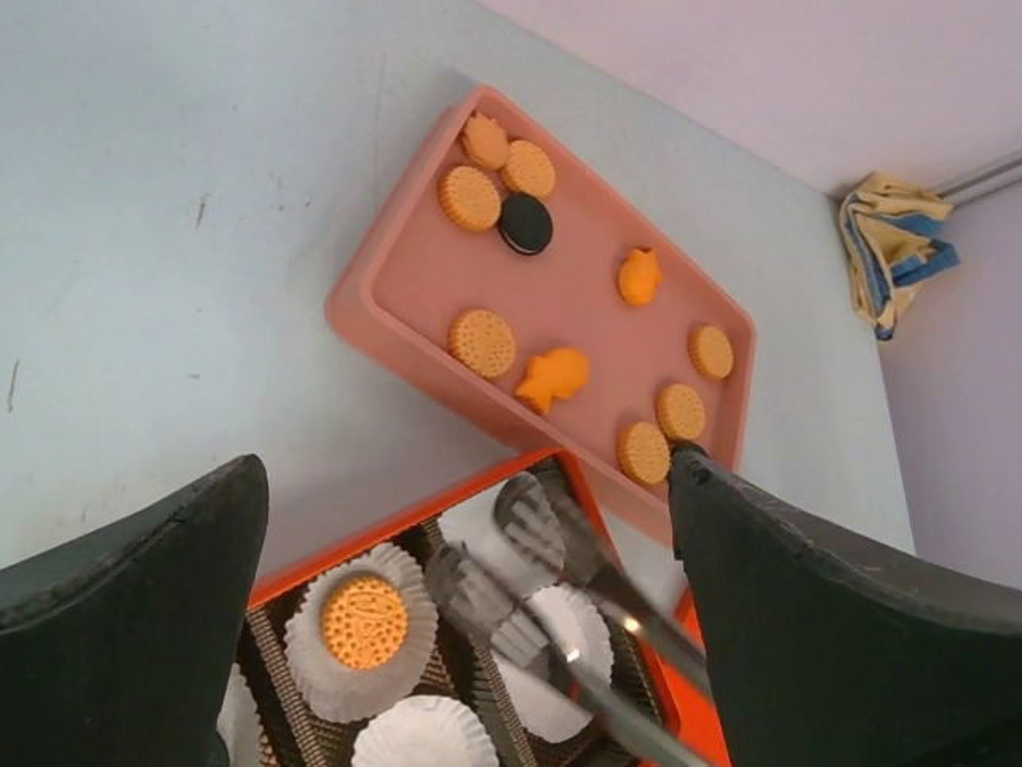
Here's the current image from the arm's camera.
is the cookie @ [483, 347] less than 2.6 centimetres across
no
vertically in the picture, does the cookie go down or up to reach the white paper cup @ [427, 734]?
down
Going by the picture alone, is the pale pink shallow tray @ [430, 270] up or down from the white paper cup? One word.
up
